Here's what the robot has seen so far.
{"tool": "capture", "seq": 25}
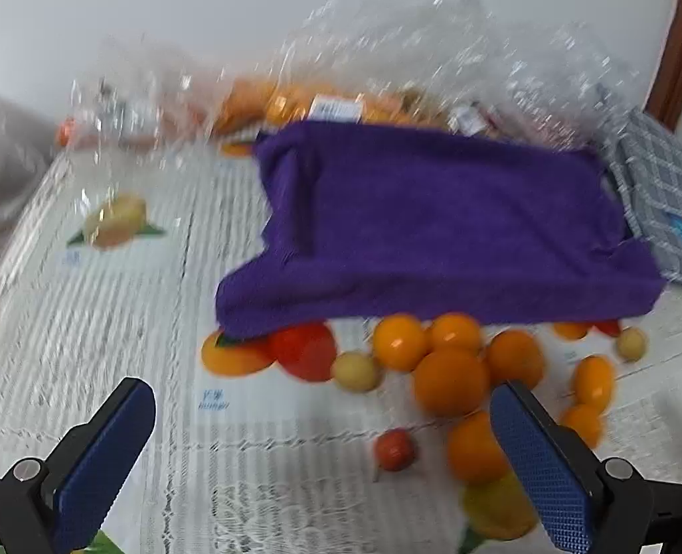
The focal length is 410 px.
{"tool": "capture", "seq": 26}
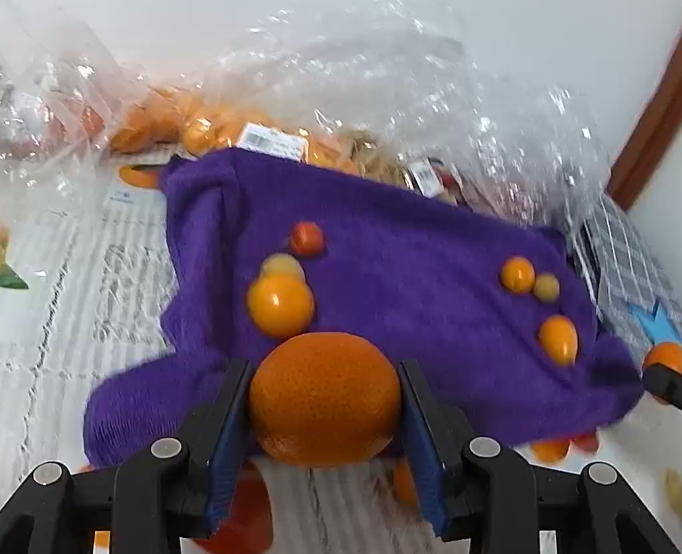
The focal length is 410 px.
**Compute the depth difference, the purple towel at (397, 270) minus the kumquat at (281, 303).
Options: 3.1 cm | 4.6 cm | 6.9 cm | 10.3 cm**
10.3 cm

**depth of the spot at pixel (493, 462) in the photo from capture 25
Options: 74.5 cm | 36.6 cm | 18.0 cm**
18.0 cm

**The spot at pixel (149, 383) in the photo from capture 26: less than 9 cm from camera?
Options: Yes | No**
No

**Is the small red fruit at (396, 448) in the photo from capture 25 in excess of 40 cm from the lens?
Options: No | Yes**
No

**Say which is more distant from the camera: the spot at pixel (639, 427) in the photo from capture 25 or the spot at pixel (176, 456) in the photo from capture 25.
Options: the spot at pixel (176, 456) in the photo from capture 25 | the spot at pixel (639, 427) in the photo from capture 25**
the spot at pixel (639, 427) in the photo from capture 25

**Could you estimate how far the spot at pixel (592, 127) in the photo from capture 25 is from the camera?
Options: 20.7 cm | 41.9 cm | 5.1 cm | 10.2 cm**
41.9 cm

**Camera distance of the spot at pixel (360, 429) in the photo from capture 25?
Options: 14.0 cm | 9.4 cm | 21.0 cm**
21.0 cm

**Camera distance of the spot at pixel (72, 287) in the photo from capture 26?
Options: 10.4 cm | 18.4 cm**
18.4 cm

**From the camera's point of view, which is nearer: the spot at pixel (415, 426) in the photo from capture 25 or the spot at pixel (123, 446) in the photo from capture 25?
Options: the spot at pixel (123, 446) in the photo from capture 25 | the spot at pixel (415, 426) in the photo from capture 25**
the spot at pixel (123, 446) in the photo from capture 25

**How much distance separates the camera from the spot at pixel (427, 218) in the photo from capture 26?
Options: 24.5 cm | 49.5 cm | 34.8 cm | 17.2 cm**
34.8 cm

